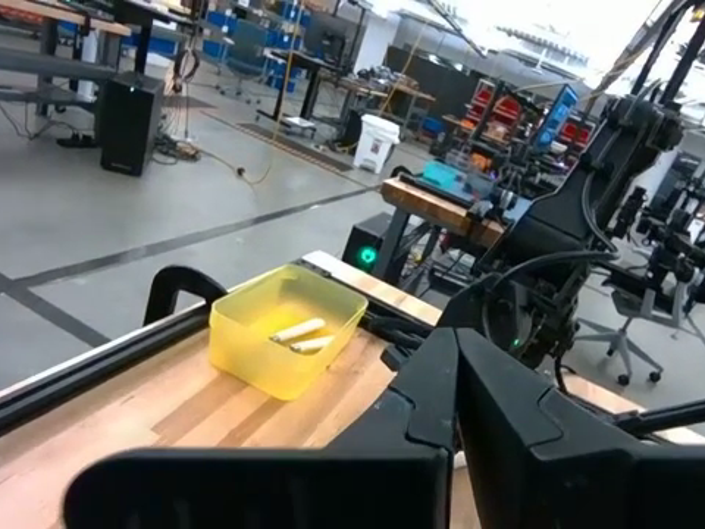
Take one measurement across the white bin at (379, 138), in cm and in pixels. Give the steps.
Actual size: about 58.3 cm
Edges: (372, 171), (382, 119)
Size in the image = sqrt((382 - 372)^2 + (171 - 119)^2) = 53 px
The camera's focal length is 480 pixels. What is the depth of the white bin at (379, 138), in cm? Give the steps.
Distance from the camera = focal length * actual size / size in the image = 480 * 58.3 / 53 = 528.0 cm
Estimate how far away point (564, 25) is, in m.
4.759
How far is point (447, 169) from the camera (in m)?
2.137
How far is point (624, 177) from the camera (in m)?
0.475
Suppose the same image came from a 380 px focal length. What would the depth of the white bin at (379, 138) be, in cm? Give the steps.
Distance from the camera = focal length * actual size / size in the image = 380 * 58.3 / 53 = 418.0 cm
